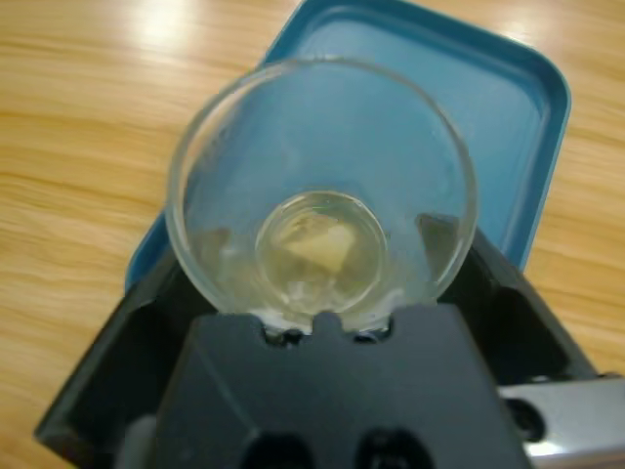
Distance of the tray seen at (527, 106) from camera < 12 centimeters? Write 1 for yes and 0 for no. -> 0
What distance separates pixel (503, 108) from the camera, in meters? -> Approximately 0.171 meters.
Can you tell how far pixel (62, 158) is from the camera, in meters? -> 0.165 meters, roughly.
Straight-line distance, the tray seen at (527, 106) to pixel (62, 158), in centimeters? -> I'd say 27.5 centimeters.
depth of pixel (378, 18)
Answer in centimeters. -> I'd say 18.5 centimeters.
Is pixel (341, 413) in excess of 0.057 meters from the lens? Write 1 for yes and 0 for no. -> 0
